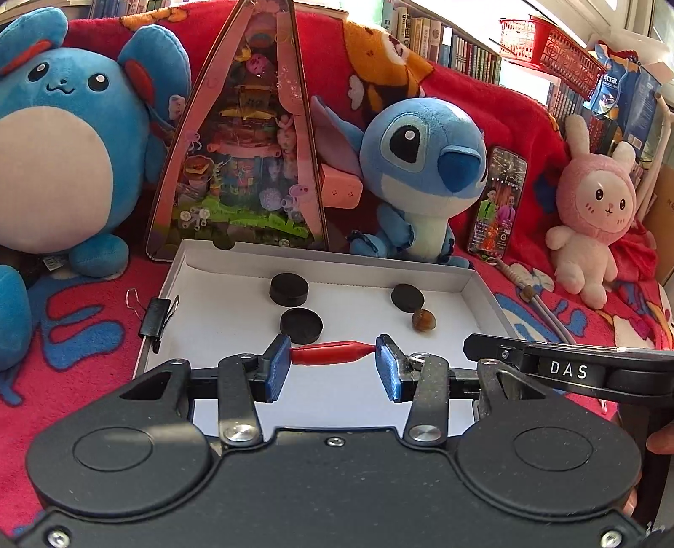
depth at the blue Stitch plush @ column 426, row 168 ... 10.2 inches
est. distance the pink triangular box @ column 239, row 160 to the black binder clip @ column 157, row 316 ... 5.6 inches
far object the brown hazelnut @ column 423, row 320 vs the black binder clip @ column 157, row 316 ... The brown hazelnut
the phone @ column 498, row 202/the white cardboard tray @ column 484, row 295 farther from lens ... The phone
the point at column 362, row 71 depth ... 11.7 inches
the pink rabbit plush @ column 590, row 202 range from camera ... 14.6 inches
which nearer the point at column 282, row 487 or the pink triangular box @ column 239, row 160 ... The point at column 282, row 487
